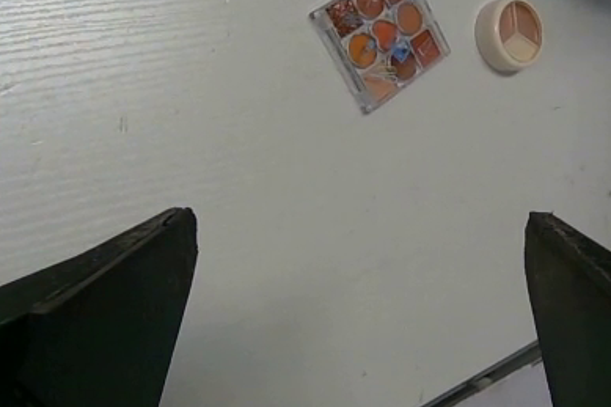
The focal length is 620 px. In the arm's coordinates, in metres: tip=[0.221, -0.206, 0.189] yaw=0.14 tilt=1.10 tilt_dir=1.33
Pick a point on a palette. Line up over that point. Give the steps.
Palette: at (379, 30)
Spot straight below the gripper: (150, 215)
Offset right in the image ≈ 0.125 m
Offset up in the image ≈ 0.109 m
Image right, in the arm's axes = (cos(yaw), sin(yaw)) = (cos(0.14), sin(0.14)) = (0.990, 0.140)
Image up, in the arm's axes = (-sin(yaw), cos(yaw)) = (-0.140, 0.990)
Move = offset right · image right + offset up · image up = 0.125 · (0.990, 0.140) + 0.109 · (-0.140, 0.990) = (0.108, 0.125) m
New position = tip + move = (0.221, -0.206) + (0.108, 0.125) = (0.329, -0.081) m
Length of the move = √(0.108² + 0.125²) = 0.165 m
Lined up before the move (within 0.02 m)? 0.165 ≥ 0.02, so no
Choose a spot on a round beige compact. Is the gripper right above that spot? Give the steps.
Round beige compact: at (508, 27)
Spot straight below the gripper: (150, 215)
Offset right in the image ≈ 0.219 m
Offset up in the image ≈ 0.124 m
Image right, in the arm's axes = (cos(yaw), sin(yaw)) = (cos(0.14), sin(0.14)) = (0.990, 0.140)
Image up, in the arm's axes = (-sin(yaw), cos(yaw)) = (-0.140, 0.990)
Move = offset right · image right + offset up · image up = 0.219 · (0.990, 0.140) + 0.124 · (-0.140, 0.990) = (0.199, 0.153) m
New position = tip + move = (0.221, -0.206) + (0.199, 0.153) = (0.420, -0.053) m
Length of the move = √(0.199² + 0.153²) = 0.251 m
Lined up (within 0.02 m)? 0.251 ≥ 0.02, so no
